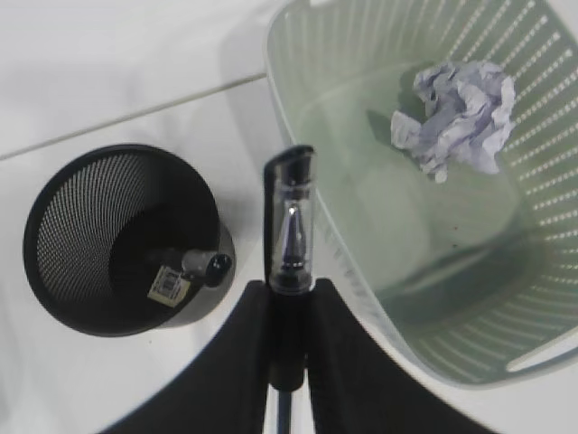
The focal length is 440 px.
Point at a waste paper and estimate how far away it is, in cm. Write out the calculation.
Pixel: (461, 112)
Edges: (390, 123), (511, 120)
Size in the image = sqrt((511 - 390)**2 + (123 - 120)**2) = 121 px
Physical size ~ 6.8 cm
Depth = focal length * physical size / size in the image = 440 * 6.8 / 121 = 24.7 cm
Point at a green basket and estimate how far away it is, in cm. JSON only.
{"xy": [542, 299], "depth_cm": 26.2}
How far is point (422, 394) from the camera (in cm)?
6.9
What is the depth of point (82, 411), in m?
0.267
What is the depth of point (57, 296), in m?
0.194
